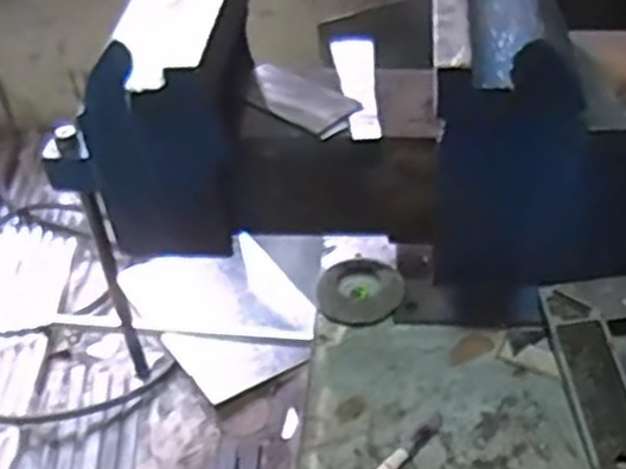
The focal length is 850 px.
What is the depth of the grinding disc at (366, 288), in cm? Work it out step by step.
Edge pixels: (316, 291), (405, 291)
True size ~ 7.9 cm
Size in pixels = 405 - 316 = 89 px
Distance from the camera = focal length * true size / size in pixels = 850 * 7.9 / 89 = 75.4 cm
